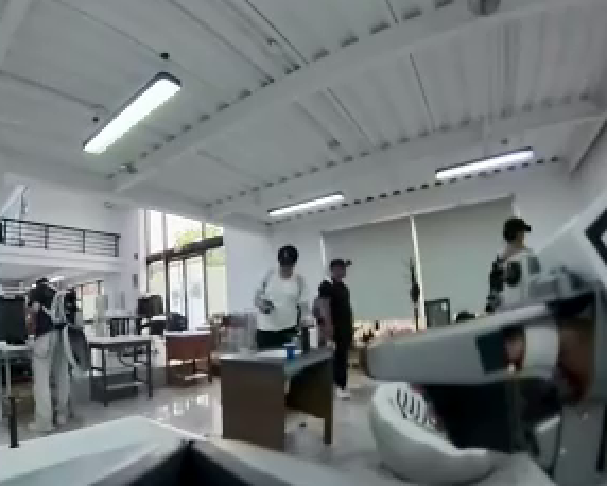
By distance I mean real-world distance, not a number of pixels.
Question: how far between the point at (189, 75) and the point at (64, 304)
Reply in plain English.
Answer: Measured point to point, the point at (189, 75) and the point at (64, 304) are 2.14 metres apart.

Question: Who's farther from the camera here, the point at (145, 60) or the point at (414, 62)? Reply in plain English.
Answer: Seen from the camera, of the point at (145, 60) and the point at (414, 62) the further one is the point at (414, 62).

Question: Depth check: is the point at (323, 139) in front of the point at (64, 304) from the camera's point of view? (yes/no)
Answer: no

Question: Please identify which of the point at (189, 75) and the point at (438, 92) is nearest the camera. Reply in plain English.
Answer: The nearer to the camera, of the point at (189, 75) and the point at (438, 92), is the point at (189, 75).

